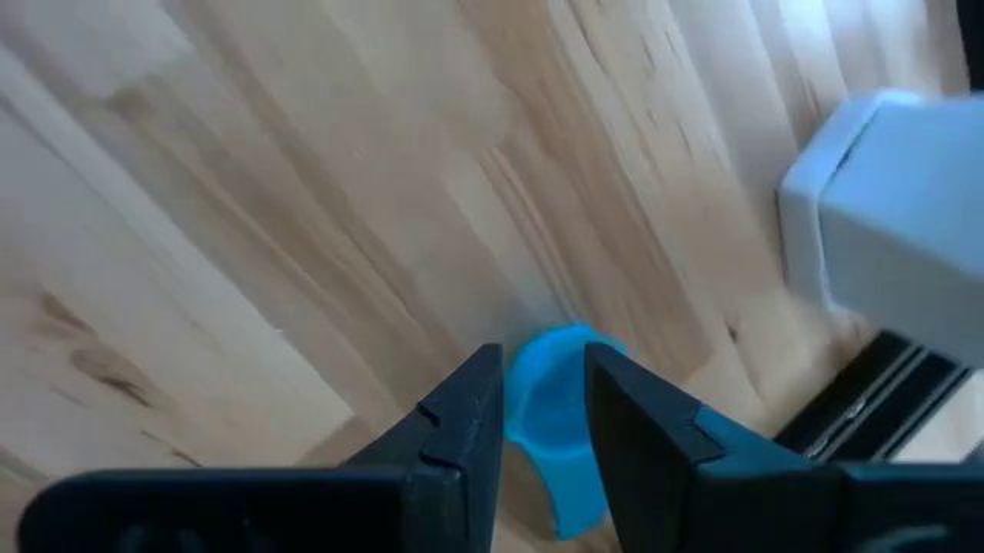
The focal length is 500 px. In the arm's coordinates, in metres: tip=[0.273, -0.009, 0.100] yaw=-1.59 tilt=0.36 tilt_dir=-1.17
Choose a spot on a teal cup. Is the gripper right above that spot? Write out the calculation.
Teal cup: pixel (549, 438)
Spot straight below the gripper: (439, 266)
Error right in the picture ≈ 0.043 m
Error up in the picture ≈ -0.078 m
Picture right, in the arm's axes = (cos(yaw), sin(yaw)) = (cos(-1.59), sin(-1.59)) = (-0.019, -1.000)
Picture up, in the arm's axes = (-sin(yaw), cos(yaw)) = (1.000, -0.019)
Move = error right × picture right + error up × picture up = 0.043 × (-0.019, -1.000) + (-0.078) × (1.000, -0.019) = (-0.079, -0.042) m
New position = tip + move = (0.273, -0.009) + (-0.079, -0.042) = (0.194, -0.051) m
Distance to move = √((-0.079)² + (-0.042)²) = 0.089 m
Lined up (within 0.02 m)? 0.089 ≥ 0.02, so no
